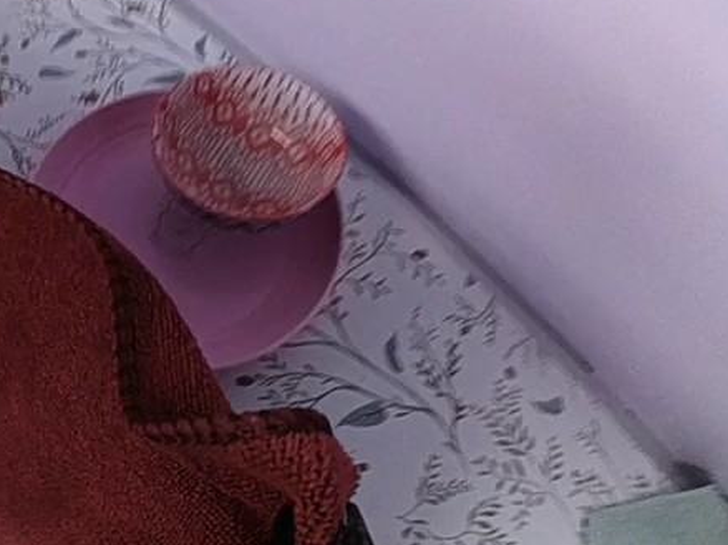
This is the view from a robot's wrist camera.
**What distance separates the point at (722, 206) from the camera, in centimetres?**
26.5

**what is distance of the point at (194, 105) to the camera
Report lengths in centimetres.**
33.0

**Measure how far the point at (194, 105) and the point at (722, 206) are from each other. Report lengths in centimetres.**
31.6

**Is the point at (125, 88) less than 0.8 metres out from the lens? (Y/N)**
Y

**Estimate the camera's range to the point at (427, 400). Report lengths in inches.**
13.7

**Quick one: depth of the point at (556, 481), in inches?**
13.8

